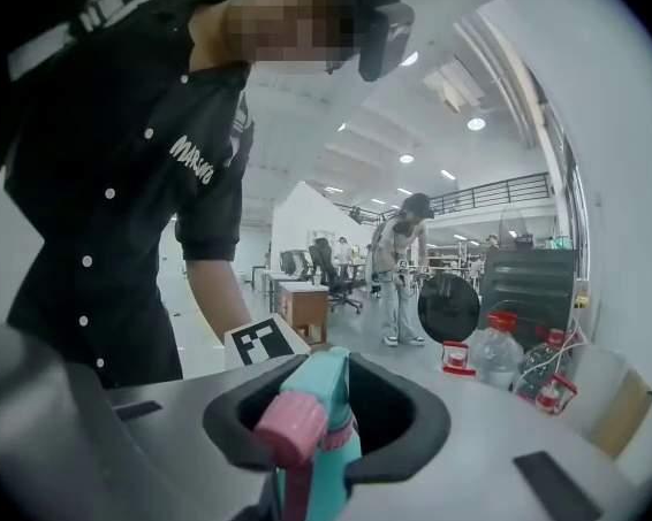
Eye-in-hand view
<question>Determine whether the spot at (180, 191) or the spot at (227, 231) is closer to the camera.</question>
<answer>the spot at (180, 191)</answer>
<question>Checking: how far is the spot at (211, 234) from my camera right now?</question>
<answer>29.5 centimeters</answer>
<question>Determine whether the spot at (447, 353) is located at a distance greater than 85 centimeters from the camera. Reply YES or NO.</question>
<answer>NO</answer>
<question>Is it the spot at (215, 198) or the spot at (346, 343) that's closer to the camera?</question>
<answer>the spot at (215, 198)</answer>
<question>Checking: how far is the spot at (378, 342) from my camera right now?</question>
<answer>160.8 centimeters</answer>
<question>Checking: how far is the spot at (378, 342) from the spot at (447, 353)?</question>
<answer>116.0 centimeters</answer>
